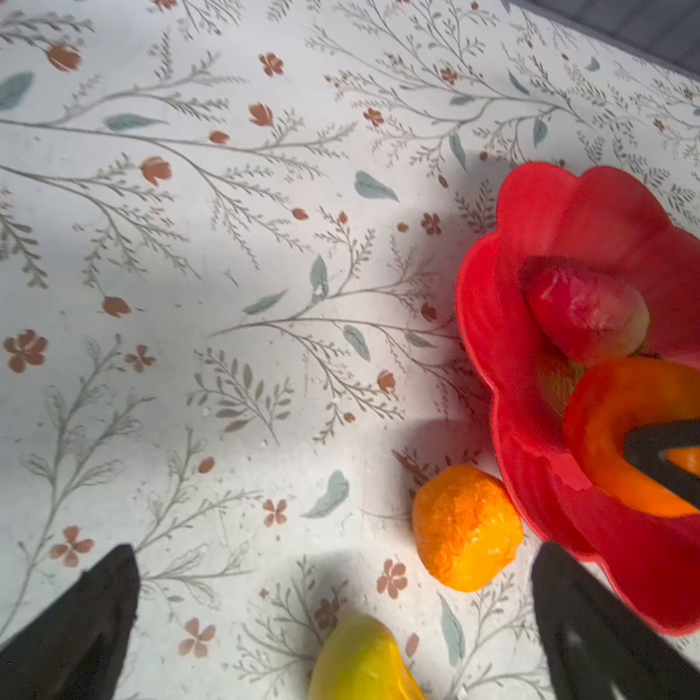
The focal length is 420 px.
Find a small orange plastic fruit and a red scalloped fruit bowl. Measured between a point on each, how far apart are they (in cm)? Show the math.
Small orange plastic fruit: pixel (467, 525), depth ≈ 18.2 cm
Red scalloped fruit bowl: pixel (591, 218), depth ≈ 29.5 cm
Offset in the image plane ≈ 19.6 cm
Depth offset = 29.5 − 18.2 = 11.3 cm
Total distance = √(offset in the image plane² + depth offset²) = √(19.6² + 11.3²) = 22.6 cm
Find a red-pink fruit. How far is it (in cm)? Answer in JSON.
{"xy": [591, 314], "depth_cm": 24.9}
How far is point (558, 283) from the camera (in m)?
0.26
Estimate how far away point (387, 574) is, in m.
0.21
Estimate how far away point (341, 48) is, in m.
0.30
